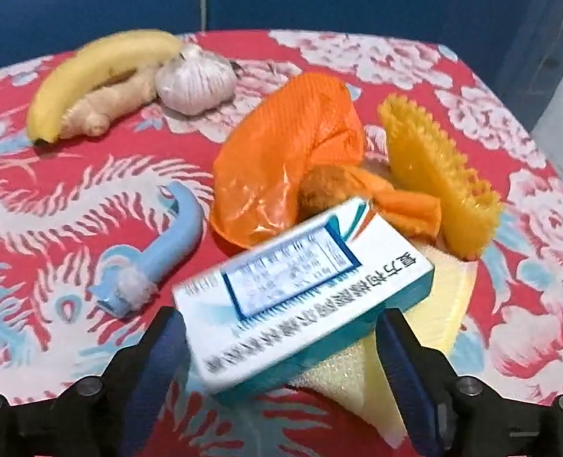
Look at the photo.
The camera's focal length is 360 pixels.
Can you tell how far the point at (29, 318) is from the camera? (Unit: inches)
5.5
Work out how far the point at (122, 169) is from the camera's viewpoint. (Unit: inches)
7.9
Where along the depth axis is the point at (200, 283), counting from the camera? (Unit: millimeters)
129
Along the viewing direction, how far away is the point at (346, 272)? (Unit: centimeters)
12.4
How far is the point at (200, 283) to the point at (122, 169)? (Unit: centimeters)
11.0
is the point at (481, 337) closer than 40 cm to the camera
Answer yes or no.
yes
